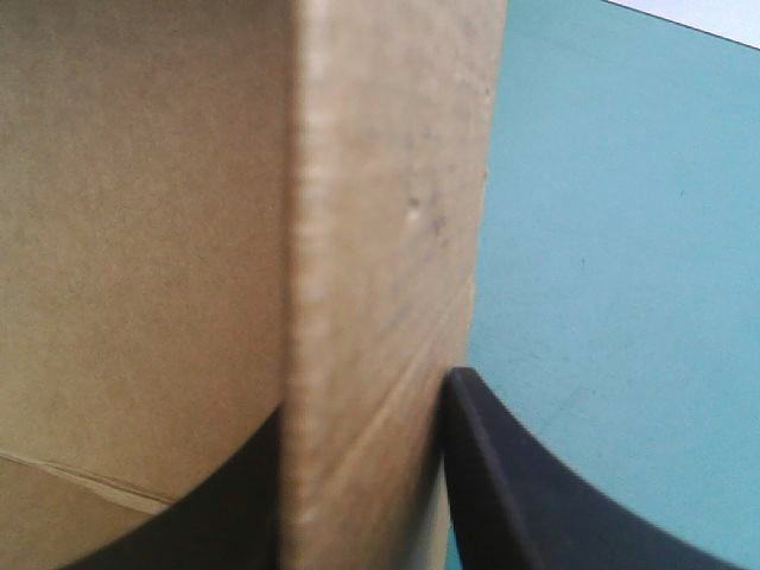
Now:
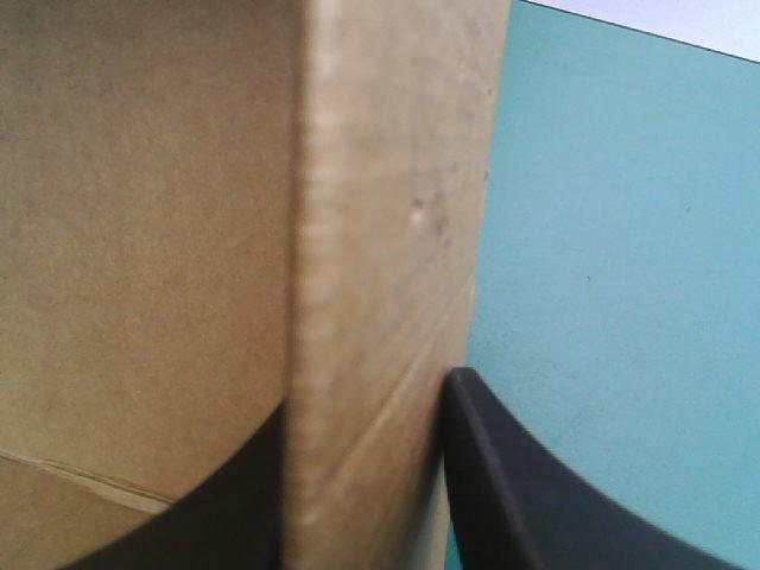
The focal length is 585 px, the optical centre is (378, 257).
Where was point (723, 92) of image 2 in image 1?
[719, 75]
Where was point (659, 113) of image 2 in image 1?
[656, 95]
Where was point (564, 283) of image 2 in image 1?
[559, 265]
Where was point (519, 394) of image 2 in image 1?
[512, 376]
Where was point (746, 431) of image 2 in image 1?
[733, 413]
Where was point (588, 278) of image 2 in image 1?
[582, 260]
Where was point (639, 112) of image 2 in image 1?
[636, 93]
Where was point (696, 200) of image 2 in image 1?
[690, 184]
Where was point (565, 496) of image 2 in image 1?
on the gripper
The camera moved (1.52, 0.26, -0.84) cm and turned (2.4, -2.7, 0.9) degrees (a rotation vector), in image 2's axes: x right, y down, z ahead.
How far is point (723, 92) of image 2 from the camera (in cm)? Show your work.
Same point in image 1: (719, 75)
Lens distortion: small
With the camera's turn undone = (719, 75) rotated by (-2.4, 2.7, -0.9) degrees = (750, 91)
Shift in x = 750 − 723 = 27 px
Pixels from centre = 750 − 378 = 372 px
Depth = (focal length × move right − pixels from centre × move ahead) / shift = (585 × 1.52 − 372 × (-0.84)) / 27 = (889.2 − (-312.48)) / 27 = 1201.68 / 27 = 44.5 cm
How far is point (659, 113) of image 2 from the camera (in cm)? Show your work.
Same point in image 1: (656, 95)
Lens distortion: small
With the camera's turn undone = (656, 95) rotated by (-2.4, 2.7, -0.9) degrees = (685, 113)
Shift in x = 685 − 659 = 26 px
Pixels from centre = 685 − 378 = 307 px
Depth = (focal length × move right − pixels from centre × move ahead) / shift = (585 × 1.52 − 307 × (-0.84)) / 26 = (889.2 − (-257.88)) / 26 = 1147.08 / 26 = 44.1 cm
